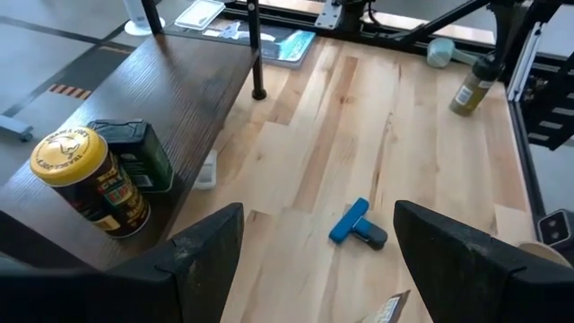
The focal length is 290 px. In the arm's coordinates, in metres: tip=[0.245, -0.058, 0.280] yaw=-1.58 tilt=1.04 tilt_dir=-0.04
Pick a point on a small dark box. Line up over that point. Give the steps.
Small dark box: pixel (134, 144)
Where the gripper would land: below the picture
Offset right in the picture ~ -0.142 m
Offset up in the picture ~ 0.123 m
Picture right, in the arm's axes = (cos(yaw), sin(yaw)) = (cos(-1.58), sin(-1.58)) = (-0.009, -1.000)
Picture up, in the arm's axes = (-sin(yaw), cos(yaw)) = (1.000, -0.009)
Move = offset right * picture right + offset up * picture up = -0.142 * (-0.009, -1.000) + 0.123 * (1.000, -0.009) = (0.124, 0.141) m
Target = tip + move = (0.245, -0.058) + (0.124, 0.141) = (0.369, 0.083) m
Length of the move = sqrt(0.124**2 + 0.141**2) = 0.188 m
Lined up before the move (within 0.02 m)? 0.188 >= 0.02, so no
